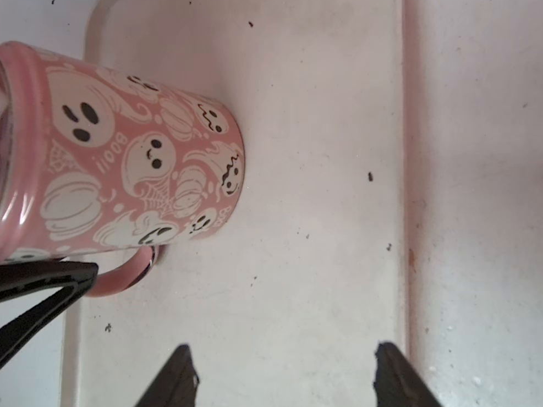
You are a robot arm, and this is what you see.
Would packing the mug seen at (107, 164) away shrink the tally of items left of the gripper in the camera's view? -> yes
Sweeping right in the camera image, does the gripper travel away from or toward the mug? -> away from
